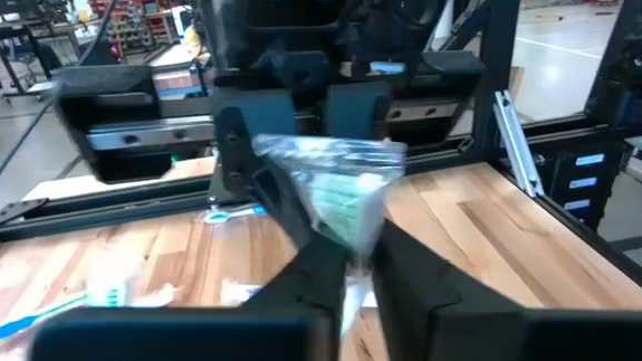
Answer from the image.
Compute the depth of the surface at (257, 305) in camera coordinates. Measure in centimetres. around 5.8 cm
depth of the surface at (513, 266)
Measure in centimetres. around 37.2 cm
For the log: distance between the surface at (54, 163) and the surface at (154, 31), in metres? around 2.296 m
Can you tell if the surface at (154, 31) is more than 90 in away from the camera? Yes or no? yes
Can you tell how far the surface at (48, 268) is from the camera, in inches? around 17.7 in
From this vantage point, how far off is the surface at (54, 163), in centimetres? around 296.0 cm
